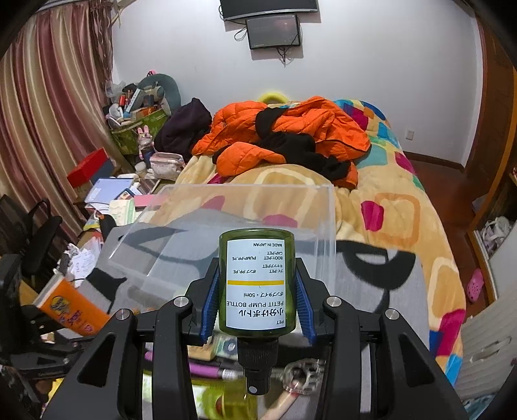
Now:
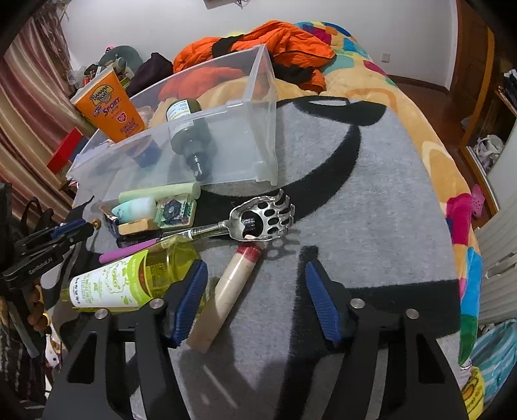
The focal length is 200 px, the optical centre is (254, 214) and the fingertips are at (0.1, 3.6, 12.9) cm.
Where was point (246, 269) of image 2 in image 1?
[289, 402]
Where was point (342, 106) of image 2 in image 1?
[382, 264]
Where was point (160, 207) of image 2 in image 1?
[219, 340]
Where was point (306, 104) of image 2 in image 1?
[354, 259]
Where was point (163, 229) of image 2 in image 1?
[220, 357]
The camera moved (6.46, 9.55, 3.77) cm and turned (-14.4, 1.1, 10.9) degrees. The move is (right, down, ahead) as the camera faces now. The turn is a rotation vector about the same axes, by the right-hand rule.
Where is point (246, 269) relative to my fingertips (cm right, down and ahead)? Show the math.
In image 1: (289, 402)
Lens distortion: too large to triangulate
Depth by eye ≈ 12.2 cm
Right of the camera = (x - centre x) · depth / focal length = (246 - 254) · 12.2 / 200 = -0.5 cm
Down from the camera = (y - centre y) · depth / focal length = (269 - 214) · 12.2 / 200 = 3.4 cm
Offset = (right, down, depth) - fingertips = (-0.5, 3.4, 12.2) - (0.1, 3.6, 12.9) = (-0.6, -0.2, -0.7) cm
Would closing now pinch that exact spot? yes
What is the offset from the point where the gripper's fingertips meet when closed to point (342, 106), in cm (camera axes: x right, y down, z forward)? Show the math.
In image 1: (382, 264)
Lens distortion: too large to triangulate
Depth by eye ≈ 17.9 cm
Right of the camera ≈ 9.5 cm
Down from the camera ≈ -11.8 cm
Offset = (right, down, depth) - fingertips = (9.5, -11.8, 17.9) - (0.1, 3.6, 12.9) = (9.4, -15.4, 5.0) cm
Would closing now pinch that exact spot? no
